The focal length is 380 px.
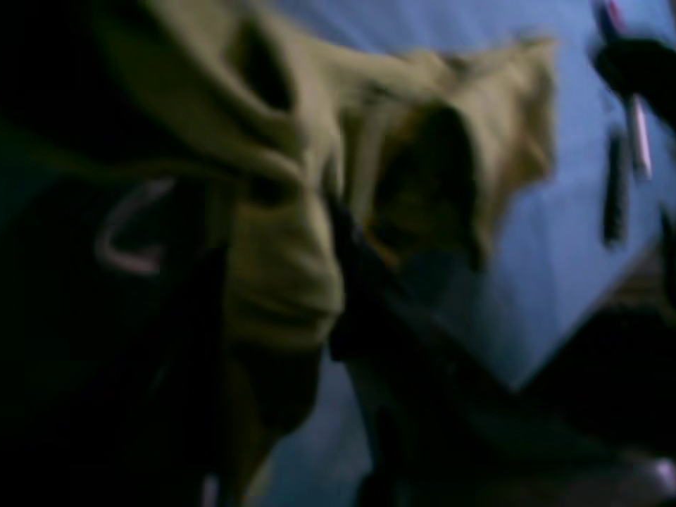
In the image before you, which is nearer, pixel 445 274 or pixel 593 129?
pixel 445 274

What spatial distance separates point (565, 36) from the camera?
440 millimetres

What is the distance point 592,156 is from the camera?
0.461 metres

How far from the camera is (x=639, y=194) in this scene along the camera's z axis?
0.544m

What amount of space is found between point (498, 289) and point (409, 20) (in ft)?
0.697

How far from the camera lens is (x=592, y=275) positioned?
1.439 ft

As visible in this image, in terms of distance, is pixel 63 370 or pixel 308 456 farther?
pixel 308 456

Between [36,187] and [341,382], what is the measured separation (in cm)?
16.8

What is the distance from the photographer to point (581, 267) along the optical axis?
42.3 centimetres

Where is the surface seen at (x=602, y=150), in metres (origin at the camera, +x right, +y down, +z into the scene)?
(0.309, -0.121, 0.479)

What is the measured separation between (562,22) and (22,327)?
0.549 metres

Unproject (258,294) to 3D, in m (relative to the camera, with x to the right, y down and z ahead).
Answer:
(-0.017, 0.009, 0.080)

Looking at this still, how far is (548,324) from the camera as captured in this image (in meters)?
0.369

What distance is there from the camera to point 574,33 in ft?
1.502

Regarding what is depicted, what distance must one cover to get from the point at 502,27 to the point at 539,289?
0.777 ft

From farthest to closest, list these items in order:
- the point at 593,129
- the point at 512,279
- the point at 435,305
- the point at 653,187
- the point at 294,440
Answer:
the point at 653,187 → the point at 593,129 → the point at 512,279 → the point at 435,305 → the point at 294,440

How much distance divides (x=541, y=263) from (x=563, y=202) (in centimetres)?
8.2

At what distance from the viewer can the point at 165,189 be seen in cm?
15.8

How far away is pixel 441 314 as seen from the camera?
271 millimetres

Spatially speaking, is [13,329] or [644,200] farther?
[644,200]

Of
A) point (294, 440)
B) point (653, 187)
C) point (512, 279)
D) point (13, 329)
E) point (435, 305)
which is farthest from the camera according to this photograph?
point (653, 187)

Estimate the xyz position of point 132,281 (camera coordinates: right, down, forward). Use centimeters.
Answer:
(-8.4, 1.1, 14.8)

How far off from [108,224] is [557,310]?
1.273ft
